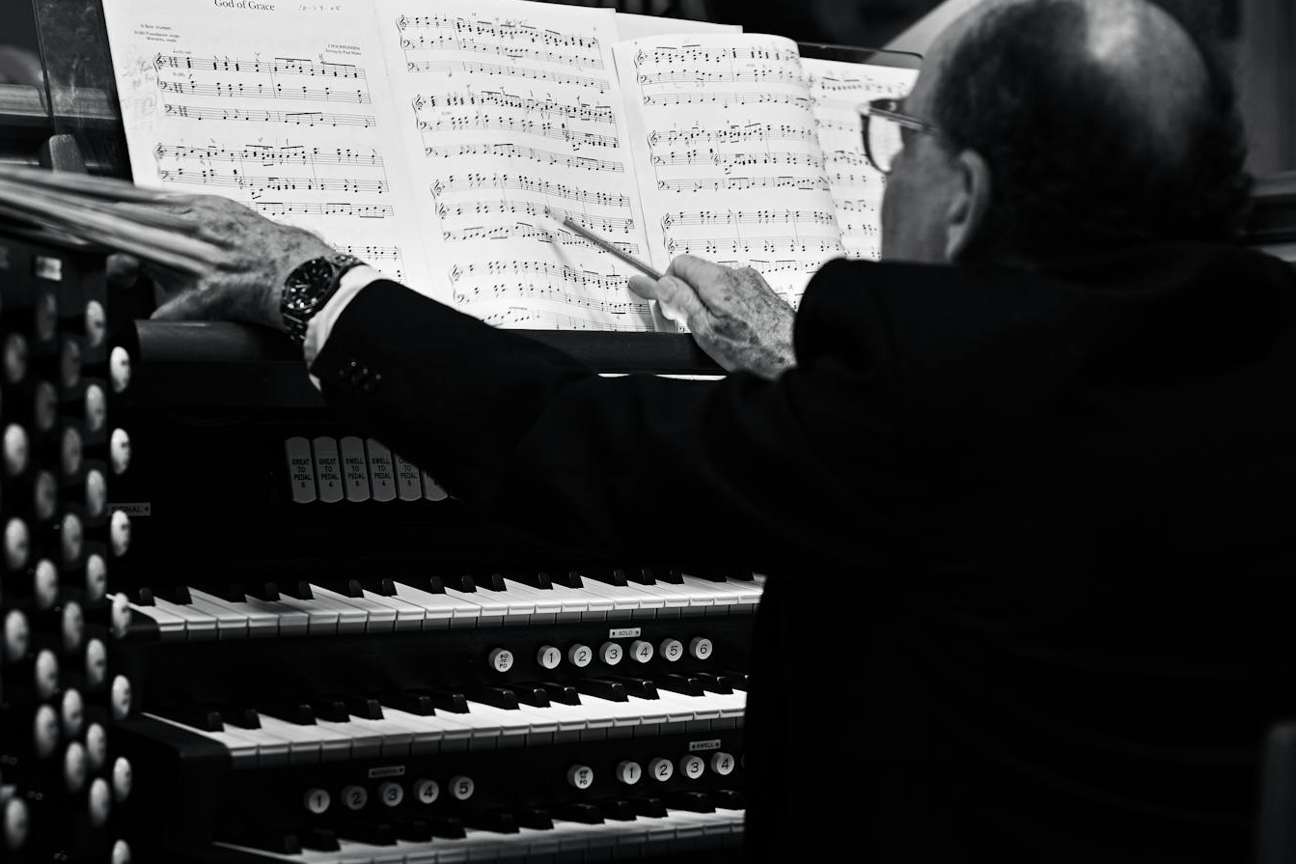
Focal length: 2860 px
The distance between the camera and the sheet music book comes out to 9.1 ft.
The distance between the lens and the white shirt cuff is 7.6 ft.
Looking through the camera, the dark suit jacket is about 6.8 ft away.
